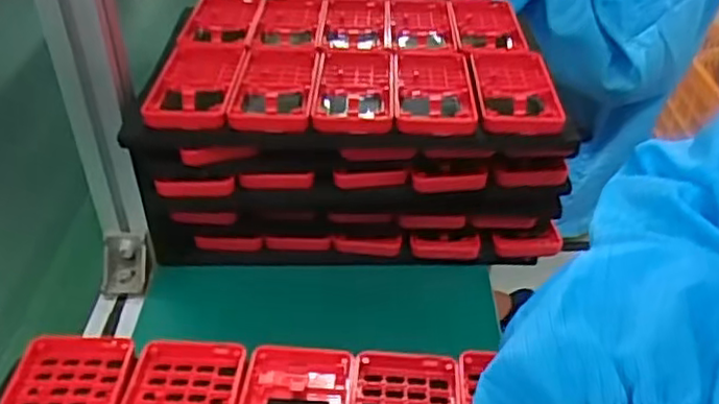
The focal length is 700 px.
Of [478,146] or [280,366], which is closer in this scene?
[280,366]

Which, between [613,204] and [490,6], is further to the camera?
[490,6]

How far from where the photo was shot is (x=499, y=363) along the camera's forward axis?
0.24 metres

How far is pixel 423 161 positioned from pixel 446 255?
10.6cm

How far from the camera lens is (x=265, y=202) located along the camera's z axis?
586 mm

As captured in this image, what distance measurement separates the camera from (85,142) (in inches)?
22.78

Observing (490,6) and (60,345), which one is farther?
(490,6)

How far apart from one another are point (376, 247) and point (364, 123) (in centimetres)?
14.1

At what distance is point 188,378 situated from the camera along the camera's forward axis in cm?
41.4

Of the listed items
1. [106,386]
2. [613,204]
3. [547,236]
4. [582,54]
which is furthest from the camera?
[582,54]

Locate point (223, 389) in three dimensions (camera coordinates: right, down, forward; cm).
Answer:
(-7.9, 10.9, 40.6)

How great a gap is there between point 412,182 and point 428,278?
0.378ft

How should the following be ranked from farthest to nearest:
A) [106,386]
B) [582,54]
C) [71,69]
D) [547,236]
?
[582,54] → [547,236] → [71,69] → [106,386]

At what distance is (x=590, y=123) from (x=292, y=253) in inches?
21.19

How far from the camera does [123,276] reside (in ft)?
2.01

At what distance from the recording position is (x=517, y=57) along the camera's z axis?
2.033 feet

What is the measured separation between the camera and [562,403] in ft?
0.70

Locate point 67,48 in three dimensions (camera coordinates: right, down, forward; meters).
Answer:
(-0.212, -0.111, 0.522)

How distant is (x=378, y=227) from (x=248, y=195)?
4.71 inches

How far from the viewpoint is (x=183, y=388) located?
407 millimetres

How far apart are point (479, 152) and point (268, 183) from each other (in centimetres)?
16.8

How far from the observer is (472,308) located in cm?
67.2

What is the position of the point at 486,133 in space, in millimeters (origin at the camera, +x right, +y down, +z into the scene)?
(95, -51, 527)
